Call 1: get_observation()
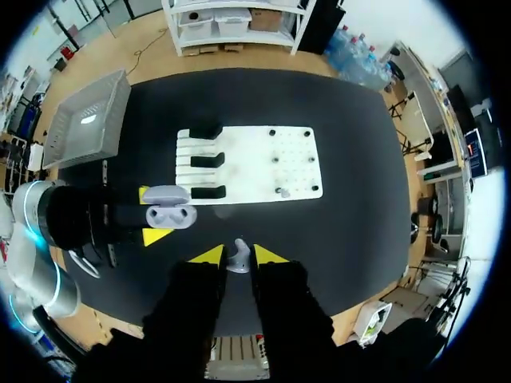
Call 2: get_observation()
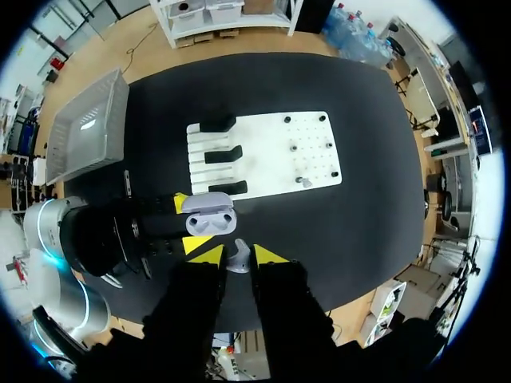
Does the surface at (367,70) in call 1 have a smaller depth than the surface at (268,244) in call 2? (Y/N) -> N
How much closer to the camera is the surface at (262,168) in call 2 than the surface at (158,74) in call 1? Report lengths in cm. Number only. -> 86
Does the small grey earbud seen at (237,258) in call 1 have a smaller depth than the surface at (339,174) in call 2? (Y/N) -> Y
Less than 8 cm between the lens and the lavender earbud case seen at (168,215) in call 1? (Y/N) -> N
